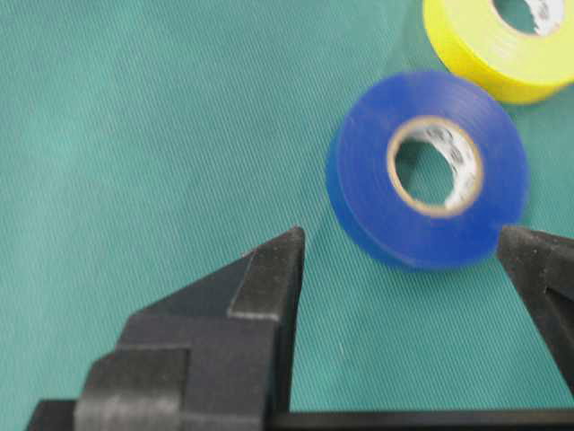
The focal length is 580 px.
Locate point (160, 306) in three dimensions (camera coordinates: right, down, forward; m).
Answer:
(-0.021, 0.014, 0.099)

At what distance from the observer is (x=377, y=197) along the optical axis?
0.703 feet

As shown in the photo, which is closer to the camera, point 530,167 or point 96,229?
point 96,229

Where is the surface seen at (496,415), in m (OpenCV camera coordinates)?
(0.030, 0.027, 0.082)

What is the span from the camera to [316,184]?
0.230 metres

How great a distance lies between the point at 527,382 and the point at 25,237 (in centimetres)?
19.7

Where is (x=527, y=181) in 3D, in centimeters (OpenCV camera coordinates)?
(9.4, -1.6, 22.5)

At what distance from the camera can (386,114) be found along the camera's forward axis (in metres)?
0.222

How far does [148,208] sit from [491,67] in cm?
14.5

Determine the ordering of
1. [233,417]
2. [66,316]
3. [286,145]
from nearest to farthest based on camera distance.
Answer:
[233,417], [66,316], [286,145]

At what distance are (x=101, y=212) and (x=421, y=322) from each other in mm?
128

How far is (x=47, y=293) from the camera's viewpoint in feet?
0.677

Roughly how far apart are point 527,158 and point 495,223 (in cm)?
4.6

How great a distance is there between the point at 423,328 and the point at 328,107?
3.76 inches

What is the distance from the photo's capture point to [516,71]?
23.2 cm

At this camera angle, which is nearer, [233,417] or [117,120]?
[233,417]

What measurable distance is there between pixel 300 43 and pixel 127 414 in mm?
195

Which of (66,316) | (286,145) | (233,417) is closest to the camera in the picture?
(233,417)

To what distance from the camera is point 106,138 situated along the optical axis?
0.725 ft

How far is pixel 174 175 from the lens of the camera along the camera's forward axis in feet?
0.729

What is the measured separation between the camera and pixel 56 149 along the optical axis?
0.217 m

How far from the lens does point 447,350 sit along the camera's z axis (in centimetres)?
22.5

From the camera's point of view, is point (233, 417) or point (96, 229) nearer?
point (233, 417)
